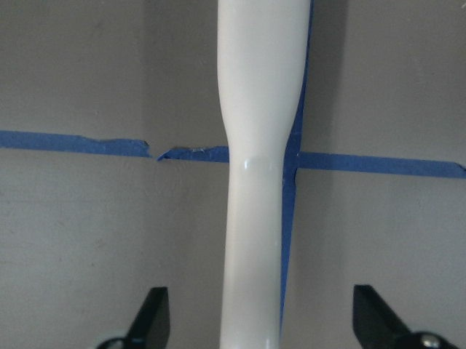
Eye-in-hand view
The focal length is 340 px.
[request] Current distance from fingertips to the brush handle at pixel <263, 33>? Measure in centimeters. Number only.
[reply] 11.8
